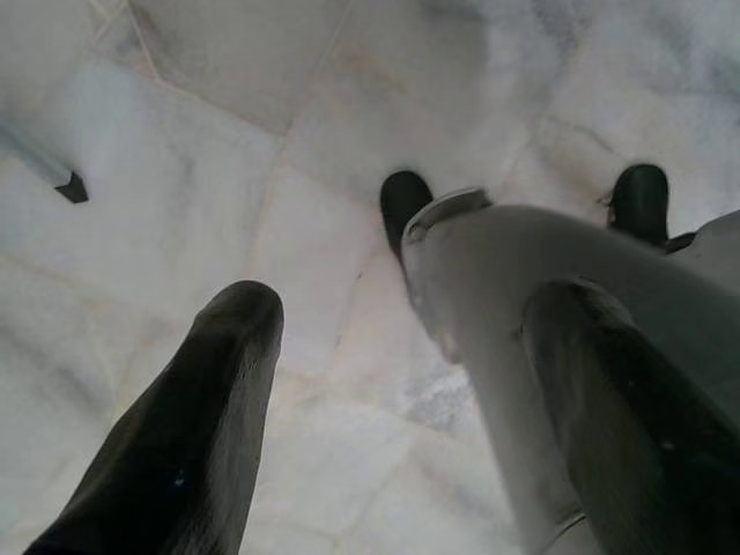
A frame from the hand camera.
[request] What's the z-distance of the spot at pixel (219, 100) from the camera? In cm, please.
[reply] around 53.6 cm
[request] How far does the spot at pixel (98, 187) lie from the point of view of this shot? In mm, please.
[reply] around 557 mm
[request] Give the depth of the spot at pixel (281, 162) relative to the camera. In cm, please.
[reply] around 55.4 cm
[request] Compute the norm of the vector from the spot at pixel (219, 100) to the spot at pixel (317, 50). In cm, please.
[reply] around 12.8 cm
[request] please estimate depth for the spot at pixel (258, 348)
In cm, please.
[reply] around 8.2 cm
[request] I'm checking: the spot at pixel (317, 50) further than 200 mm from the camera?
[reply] yes
